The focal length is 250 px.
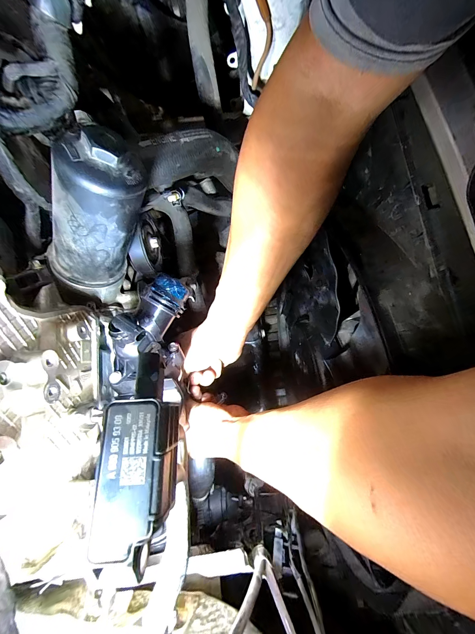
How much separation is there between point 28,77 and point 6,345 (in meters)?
0.186

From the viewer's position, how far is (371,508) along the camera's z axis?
102 millimetres

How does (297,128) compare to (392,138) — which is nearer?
(297,128)

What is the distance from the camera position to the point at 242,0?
0.269 metres

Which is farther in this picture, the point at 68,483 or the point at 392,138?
the point at 392,138

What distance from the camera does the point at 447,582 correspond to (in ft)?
0.274

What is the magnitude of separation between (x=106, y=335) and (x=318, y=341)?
26.2cm

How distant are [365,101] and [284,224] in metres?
0.091

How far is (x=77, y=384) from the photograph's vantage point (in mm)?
216

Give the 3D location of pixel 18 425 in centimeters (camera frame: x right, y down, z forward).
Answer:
(-13.7, 6.8, 15.9)

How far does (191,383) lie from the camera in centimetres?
34.4

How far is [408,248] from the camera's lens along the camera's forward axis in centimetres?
20.1

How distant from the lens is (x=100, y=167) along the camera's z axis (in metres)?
0.171

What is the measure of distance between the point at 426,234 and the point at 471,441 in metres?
0.159

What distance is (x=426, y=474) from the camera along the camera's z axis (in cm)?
9.2

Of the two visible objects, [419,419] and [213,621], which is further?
[213,621]

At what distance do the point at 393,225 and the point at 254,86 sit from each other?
0.257 meters

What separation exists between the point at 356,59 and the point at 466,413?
0.613 feet

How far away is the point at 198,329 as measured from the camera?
32.0cm

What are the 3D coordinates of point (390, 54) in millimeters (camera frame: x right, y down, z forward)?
(81, -139, 135)

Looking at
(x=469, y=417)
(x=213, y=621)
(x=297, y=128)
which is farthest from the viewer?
(x=213, y=621)

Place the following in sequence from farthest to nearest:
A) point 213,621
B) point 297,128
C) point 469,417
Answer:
1. point 213,621
2. point 297,128
3. point 469,417

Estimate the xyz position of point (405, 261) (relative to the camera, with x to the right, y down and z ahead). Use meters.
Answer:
(0.129, -0.043, 0.194)
